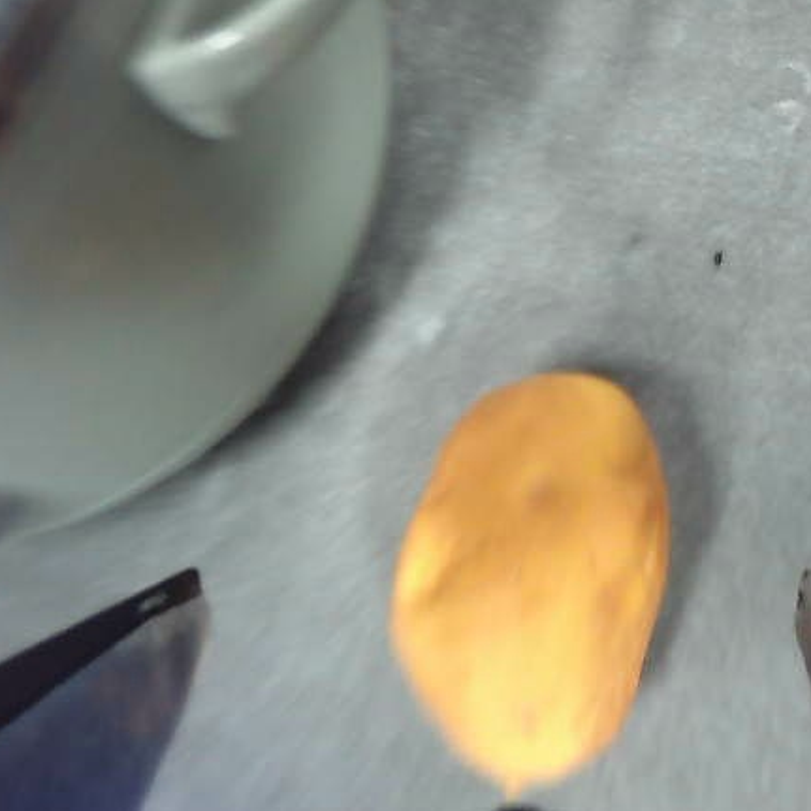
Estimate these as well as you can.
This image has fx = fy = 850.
Operator: Would the test x < width / 2 evaluate to true for the pot handle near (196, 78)?
Robot: yes
Operator: In a 180-degree rotated copy of this photo, is the gripper to the left of the pot handle?
Robot: yes
Operator: Pushing the potato leftward: does that bring it nearer the image centre?
Robot: yes
Operator: Is it true that the potato is anywhere but the left half of the image?
Robot: yes
